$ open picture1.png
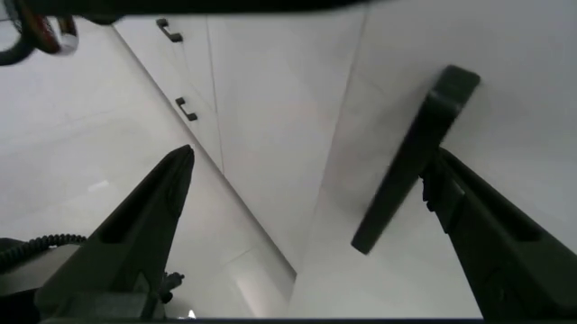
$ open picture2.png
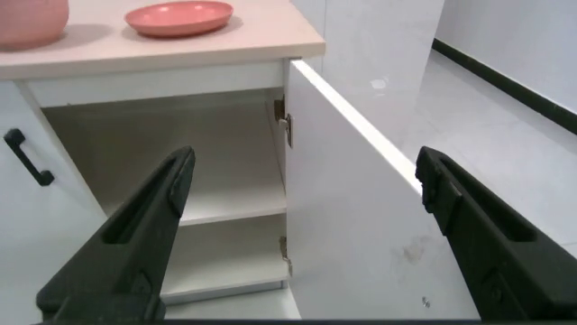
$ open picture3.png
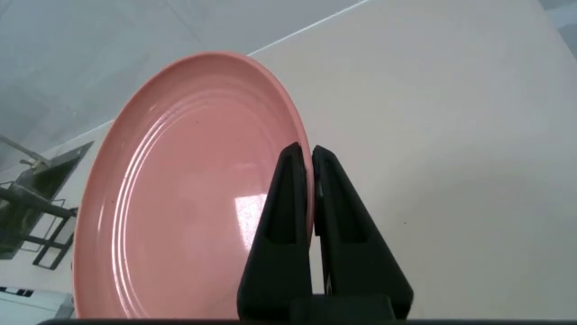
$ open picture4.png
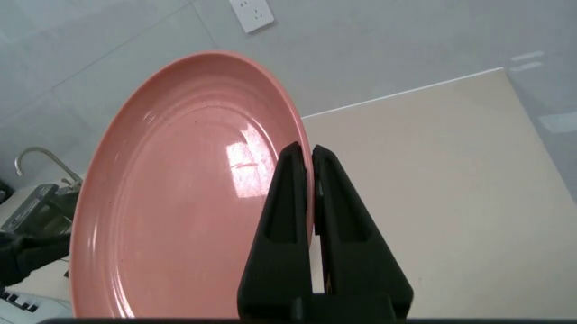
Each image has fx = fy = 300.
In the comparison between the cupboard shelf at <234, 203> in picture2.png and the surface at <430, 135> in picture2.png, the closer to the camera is the cupboard shelf at <234, 203> in picture2.png.
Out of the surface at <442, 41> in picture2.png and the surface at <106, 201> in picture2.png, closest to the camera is the surface at <106, 201> in picture2.png.
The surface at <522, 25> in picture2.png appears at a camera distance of 60.5 inches.
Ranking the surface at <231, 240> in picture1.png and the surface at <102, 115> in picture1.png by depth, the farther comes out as the surface at <102, 115> in picture1.png.
